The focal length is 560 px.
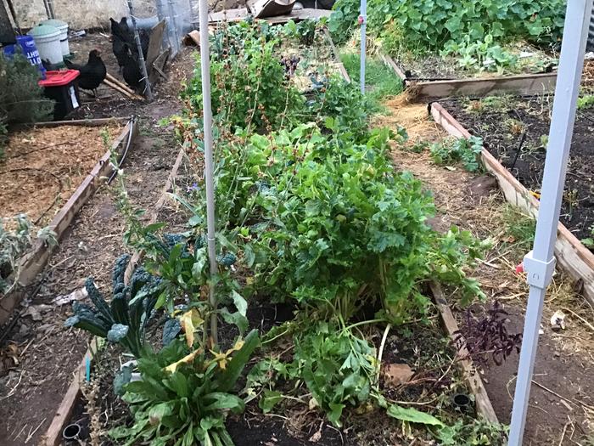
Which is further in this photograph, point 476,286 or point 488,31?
point 488,31

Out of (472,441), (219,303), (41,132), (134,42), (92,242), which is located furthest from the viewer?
(134,42)

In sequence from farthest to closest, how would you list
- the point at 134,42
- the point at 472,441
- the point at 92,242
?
1. the point at 134,42
2. the point at 92,242
3. the point at 472,441

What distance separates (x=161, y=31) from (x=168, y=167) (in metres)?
3.15

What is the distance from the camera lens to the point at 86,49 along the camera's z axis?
966 centimetres

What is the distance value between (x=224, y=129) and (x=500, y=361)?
1.73 meters

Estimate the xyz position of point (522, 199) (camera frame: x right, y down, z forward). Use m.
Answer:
(1.56, -0.16, 3.87)

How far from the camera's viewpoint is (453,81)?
6273mm

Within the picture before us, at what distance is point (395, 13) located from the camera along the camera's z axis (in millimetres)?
7988

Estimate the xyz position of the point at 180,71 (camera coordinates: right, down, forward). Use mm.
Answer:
(-1612, -2087, 7738)

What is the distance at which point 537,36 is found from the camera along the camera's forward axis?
7637 mm

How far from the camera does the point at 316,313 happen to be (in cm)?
274

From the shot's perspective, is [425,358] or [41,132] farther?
[41,132]

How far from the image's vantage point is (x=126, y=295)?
248 centimetres

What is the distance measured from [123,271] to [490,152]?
3.35m

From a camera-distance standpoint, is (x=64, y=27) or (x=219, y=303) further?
(x=64, y=27)

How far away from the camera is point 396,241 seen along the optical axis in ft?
7.72

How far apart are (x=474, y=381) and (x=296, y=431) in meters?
0.79

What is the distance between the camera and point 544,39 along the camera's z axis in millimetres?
7711

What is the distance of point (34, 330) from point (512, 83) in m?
5.43

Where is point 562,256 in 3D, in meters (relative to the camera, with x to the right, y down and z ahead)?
(1.56, 0.20, 3.30)

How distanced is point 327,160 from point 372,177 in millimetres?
294

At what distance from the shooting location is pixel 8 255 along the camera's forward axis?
305 cm
